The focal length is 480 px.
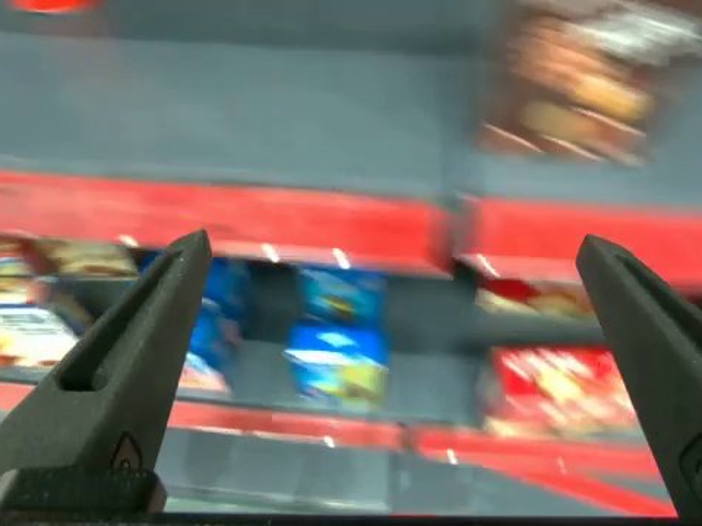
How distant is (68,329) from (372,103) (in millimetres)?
441

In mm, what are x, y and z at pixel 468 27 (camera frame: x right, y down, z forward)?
(94, -190, 378)

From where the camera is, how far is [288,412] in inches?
23.65

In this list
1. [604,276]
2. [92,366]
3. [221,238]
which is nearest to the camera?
[92,366]

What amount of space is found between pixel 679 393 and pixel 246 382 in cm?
58.0

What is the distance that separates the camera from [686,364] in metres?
0.08

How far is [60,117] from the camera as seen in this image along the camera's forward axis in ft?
1.04

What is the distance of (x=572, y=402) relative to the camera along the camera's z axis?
500 millimetres

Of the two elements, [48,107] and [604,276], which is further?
[48,107]

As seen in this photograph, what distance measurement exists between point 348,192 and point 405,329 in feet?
1.35

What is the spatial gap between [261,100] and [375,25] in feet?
0.41

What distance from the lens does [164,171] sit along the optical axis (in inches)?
11.40

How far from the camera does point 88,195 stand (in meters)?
0.30

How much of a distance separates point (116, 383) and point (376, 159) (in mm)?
236

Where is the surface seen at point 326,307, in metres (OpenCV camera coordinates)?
(-0.032, 0.056, 0.618)

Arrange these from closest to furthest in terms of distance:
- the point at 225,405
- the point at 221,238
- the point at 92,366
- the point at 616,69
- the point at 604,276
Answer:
1. the point at 92,366
2. the point at 604,276
3. the point at 616,69
4. the point at 221,238
5. the point at 225,405

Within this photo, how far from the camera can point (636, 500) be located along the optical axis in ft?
2.68

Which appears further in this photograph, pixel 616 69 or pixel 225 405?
pixel 225 405

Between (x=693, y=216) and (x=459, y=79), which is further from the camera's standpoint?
(x=459, y=79)

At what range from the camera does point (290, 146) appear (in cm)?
30.0

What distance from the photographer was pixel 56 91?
333mm

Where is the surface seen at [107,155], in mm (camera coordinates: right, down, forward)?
(-150, -67, 297)

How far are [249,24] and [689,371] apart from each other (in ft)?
1.30
